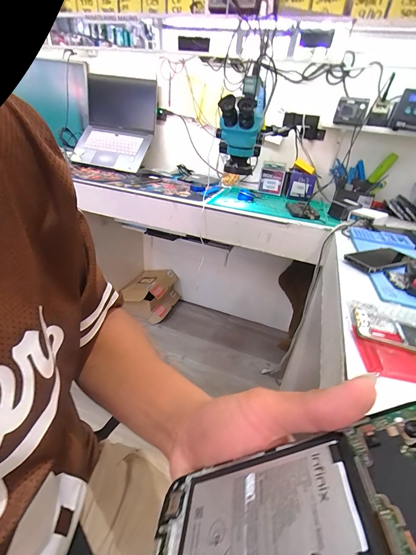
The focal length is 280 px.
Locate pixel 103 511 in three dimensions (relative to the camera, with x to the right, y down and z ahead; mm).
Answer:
(-129, 288, 342)

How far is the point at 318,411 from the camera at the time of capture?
0.144 m

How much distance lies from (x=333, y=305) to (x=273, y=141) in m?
0.676

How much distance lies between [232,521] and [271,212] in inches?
35.45

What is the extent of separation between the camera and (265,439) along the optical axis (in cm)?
15.9

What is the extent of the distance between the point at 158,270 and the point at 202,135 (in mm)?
785

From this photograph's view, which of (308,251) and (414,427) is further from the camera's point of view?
(308,251)

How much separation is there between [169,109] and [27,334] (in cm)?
124.5

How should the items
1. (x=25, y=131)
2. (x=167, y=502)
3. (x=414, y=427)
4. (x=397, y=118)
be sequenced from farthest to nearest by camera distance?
(x=397, y=118) → (x=25, y=131) → (x=167, y=502) → (x=414, y=427)

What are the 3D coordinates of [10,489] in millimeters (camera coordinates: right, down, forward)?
(-136, 147, 193)

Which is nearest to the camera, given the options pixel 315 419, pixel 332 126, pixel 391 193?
pixel 315 419

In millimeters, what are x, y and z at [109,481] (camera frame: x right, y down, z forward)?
(-132, 272, 371)

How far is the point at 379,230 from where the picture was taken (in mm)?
812

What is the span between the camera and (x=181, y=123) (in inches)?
47.09

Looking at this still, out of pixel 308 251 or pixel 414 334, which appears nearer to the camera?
pixel 414 334

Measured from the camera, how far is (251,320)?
165.5cm

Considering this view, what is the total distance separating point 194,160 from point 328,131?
555mm

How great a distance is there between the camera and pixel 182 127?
1.208 m

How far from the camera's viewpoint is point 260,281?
149.3 centimetres

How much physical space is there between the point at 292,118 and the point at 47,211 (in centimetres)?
96.3

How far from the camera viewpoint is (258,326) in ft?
5.332

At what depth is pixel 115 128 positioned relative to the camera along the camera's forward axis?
4.142ft

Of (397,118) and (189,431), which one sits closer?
(189,431)
